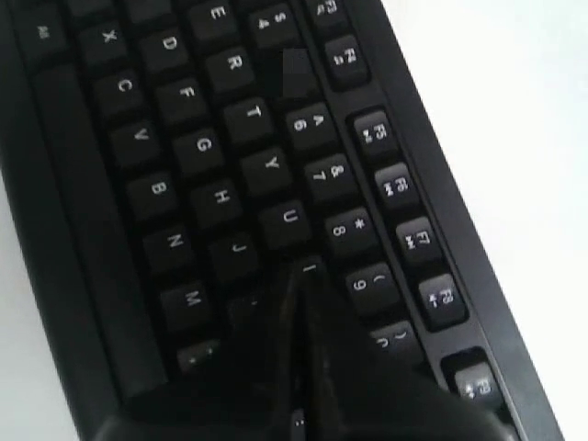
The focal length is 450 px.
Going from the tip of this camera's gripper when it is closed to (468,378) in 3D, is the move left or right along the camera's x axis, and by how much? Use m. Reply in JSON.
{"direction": "right", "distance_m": 0.052}

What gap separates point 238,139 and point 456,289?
0.085 metres

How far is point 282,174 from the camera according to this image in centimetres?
14.9

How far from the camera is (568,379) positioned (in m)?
0.159

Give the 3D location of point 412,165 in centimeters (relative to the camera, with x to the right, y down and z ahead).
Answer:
(3.9, -1.2, 14.9)

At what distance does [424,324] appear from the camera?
0.471 feet

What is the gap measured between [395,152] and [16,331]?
147 millimetres

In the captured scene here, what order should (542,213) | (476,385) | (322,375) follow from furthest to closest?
(542,213)
(476,385)
(322,375)

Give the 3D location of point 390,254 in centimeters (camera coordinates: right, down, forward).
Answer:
(3.2, 1.7, 14.7)

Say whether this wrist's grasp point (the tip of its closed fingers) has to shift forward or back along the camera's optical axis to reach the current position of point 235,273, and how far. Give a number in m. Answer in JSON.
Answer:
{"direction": "forward", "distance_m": 0.025}

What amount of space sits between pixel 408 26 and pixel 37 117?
13.9cm

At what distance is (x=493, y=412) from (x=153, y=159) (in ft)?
0.439

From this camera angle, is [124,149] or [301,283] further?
[124,149]

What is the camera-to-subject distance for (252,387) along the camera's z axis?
63 mm

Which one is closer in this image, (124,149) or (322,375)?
(322,375)

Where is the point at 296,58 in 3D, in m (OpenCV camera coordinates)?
(0.001, -0.049, 0.155)

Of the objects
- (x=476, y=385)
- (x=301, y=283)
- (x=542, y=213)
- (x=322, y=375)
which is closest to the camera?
(x=322, y=375)

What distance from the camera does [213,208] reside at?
149 mm

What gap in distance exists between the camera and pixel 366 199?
0.149 metres

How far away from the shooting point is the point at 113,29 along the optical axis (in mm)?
158

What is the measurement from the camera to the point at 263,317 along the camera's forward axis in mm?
90

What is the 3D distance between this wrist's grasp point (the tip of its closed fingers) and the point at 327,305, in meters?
0.028

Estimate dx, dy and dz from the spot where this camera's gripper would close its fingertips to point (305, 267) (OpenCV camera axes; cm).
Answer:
(0.2, -1.3, 2.5)

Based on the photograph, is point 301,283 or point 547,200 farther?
point 547,200

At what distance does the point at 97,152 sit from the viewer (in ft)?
0.501

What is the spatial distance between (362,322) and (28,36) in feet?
0.491

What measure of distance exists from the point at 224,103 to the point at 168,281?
2.44 inches
